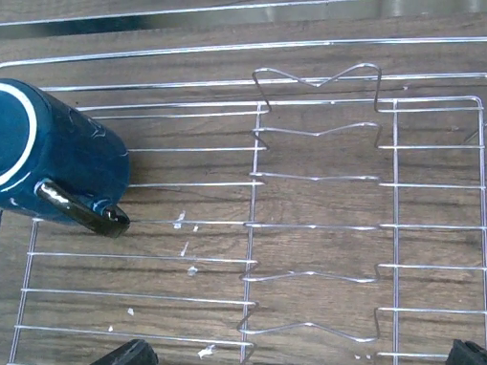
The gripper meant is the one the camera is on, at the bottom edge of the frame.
**Question:** After a 80 millimeters push forward along its pointing axis, is the end effector still shy of the mug?
**Answer:** Yes.

**Question:** Vertical misalignment, gripper frame, to the mug: how much and which way?
**Answer:** 6 millimeters up.

